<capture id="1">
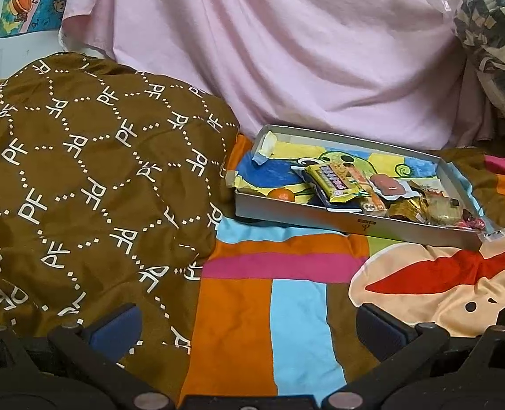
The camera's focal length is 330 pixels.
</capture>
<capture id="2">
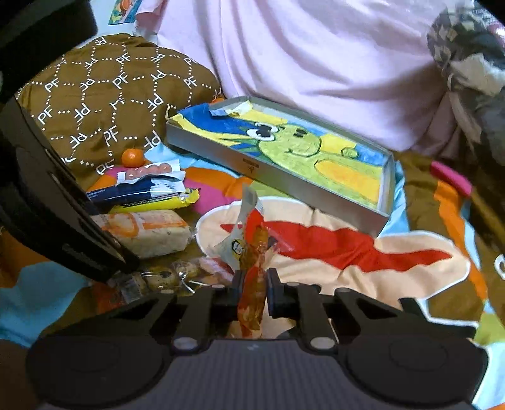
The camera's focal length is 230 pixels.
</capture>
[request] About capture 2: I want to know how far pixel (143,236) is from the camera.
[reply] About 6.9 inches.
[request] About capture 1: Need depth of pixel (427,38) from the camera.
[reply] About 23.3 inches.
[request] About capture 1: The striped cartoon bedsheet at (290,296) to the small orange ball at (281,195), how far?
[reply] About 5.5 inches.
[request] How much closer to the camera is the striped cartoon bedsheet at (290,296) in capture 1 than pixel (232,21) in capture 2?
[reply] 4.0 inches.
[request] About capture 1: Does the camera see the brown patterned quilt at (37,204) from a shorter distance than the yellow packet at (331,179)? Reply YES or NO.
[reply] YES.
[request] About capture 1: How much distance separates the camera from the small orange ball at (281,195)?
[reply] About 16.4 inches.
